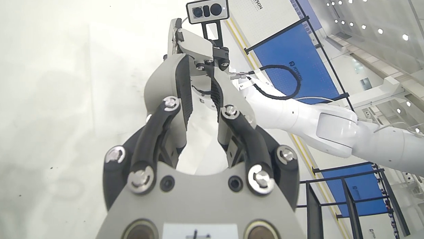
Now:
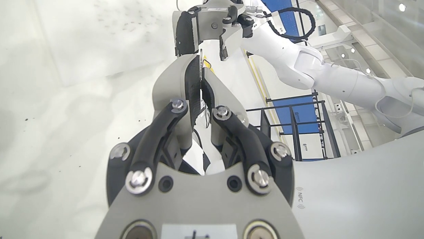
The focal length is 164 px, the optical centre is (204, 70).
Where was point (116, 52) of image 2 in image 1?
[135, 114]
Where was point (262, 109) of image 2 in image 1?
[308, 183]
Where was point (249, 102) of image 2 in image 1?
hidden
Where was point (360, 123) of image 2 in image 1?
out of view
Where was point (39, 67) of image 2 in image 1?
[71, 125]
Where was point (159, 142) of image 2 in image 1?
on the gripper
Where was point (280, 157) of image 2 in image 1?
on the gripper
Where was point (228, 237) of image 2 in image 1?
on the gripper
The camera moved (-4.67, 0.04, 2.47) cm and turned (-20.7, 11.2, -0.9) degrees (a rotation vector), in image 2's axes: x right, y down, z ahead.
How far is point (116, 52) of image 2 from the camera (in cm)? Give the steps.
In image 1: (135, 114)
Lens distortion: small
Without the rotation = (135, 114) rotated by (20.7, -11.2, 0.9) degrees = (96, 54)
Shift in x = 96 - 116 = -20 px
Pixels from centre = 96 - 204 = -108 px
Depth = (focal length * move right - pixels from centre * move ahead) / shift = (164 * (-4.67) - (-108) * 2.47) / (-20) = (-765.88 - (-266.76)) / (-20) = -499.12 / (-20) = 25.0 cm
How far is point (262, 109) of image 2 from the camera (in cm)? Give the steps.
In image 1: (308, 183)
Lens distortion: too large to triangulate
Depth: about 209.1 cm
